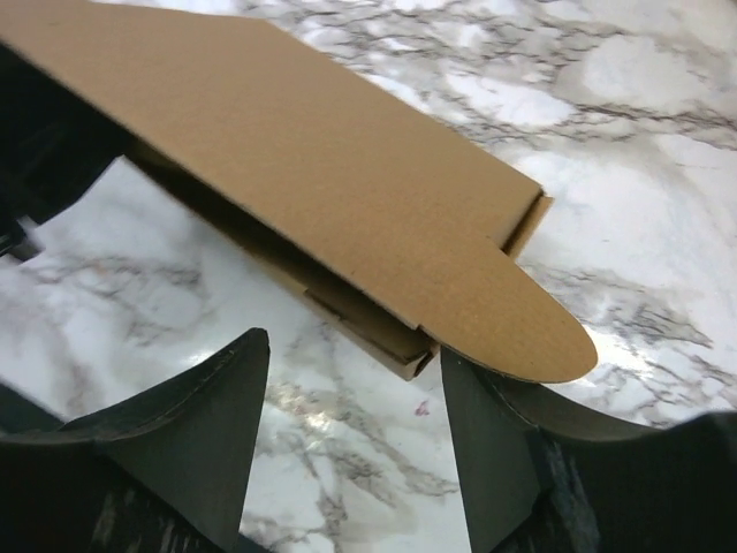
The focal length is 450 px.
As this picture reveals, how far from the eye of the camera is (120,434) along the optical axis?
0.066 meters

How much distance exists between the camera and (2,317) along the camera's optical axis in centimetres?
29.0

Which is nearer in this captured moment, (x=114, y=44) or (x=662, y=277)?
(x=114, y=44)

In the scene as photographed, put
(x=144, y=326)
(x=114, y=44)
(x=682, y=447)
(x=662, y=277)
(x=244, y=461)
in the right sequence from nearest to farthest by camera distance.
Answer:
(x=682, y=447) < (x=244, y=461) < (x=114, y=44) < (x=662, y=277) < (x=144, y=326)

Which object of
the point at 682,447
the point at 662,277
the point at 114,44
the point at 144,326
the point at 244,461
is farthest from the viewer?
the point at 144,326

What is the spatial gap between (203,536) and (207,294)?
7.93 inches

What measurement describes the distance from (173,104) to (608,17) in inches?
10.09

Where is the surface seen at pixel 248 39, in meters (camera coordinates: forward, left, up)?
(0.202, 0.056, 0.108)

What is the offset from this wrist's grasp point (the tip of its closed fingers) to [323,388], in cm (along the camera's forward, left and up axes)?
(10.8, 2.2, -4.3)

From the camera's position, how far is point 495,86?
266mm

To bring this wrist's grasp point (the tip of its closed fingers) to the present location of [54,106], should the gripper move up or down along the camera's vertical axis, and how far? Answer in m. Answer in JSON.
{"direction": "up", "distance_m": 0.088}

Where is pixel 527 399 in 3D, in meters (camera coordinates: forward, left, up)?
(0.087, -0.030, -0.023)

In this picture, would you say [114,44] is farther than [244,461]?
Yes

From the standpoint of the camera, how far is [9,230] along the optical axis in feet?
0.561

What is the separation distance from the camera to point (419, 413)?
0.248 meters

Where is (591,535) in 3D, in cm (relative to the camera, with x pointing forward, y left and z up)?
(5.2, -2.5, -3.0)

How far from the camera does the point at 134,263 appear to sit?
0.283 meters

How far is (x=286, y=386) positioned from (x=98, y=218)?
16.5cm

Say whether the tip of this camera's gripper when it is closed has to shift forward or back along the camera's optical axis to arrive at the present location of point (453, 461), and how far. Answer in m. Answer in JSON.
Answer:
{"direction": "forward", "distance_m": 0.094}

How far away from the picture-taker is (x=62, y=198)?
0.628ft

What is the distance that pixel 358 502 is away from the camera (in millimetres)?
246

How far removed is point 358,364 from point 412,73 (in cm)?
17.7

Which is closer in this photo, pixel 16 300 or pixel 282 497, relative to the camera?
pixel 282 497

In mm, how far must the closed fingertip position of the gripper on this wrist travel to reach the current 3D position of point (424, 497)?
140

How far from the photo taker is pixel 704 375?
0.761ft

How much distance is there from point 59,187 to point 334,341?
15.1 cm

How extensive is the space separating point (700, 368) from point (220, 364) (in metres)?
0.243
